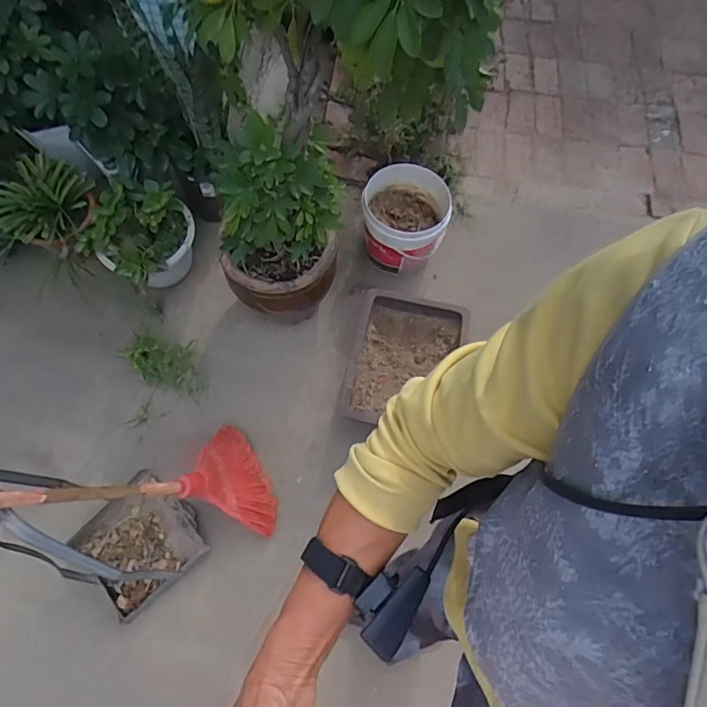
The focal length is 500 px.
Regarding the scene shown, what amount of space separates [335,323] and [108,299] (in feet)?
2.33

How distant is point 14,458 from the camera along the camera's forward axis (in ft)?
4.68

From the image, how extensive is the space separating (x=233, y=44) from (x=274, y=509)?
106.5 cm

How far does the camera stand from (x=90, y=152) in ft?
4.75

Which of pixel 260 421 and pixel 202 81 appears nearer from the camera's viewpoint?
pixel 202 81

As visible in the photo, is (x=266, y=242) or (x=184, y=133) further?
(x=184, y=133)

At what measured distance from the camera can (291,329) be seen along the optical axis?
62.96 inches

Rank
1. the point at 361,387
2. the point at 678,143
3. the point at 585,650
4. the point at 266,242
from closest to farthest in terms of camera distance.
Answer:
the point at 585,650, the point at 266,242, the point at 361,387, the point at 678,143

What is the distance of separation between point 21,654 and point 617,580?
1.45m

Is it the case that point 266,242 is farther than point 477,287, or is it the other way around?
point 477,287

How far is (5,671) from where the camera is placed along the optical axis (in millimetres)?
1173

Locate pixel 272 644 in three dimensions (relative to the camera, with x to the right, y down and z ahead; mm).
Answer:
(-64, 229, 396)

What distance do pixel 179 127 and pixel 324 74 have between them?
0.85m

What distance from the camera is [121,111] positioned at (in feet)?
4.51

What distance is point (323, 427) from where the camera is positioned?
146.1 cm

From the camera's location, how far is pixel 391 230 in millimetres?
1508

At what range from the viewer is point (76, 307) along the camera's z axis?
62.26 inches

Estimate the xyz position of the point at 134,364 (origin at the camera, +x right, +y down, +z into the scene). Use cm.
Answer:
(-64.9, 3.3, 149.3)

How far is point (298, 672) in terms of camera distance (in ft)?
1.28

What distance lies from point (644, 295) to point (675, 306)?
1.4 cm

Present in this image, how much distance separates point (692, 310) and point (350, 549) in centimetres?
31.2

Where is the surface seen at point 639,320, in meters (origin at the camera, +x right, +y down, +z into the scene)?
(0.115, -0.013, 0.202)

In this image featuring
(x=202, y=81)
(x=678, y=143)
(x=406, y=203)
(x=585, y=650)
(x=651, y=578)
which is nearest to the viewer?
(x=651, y=578)
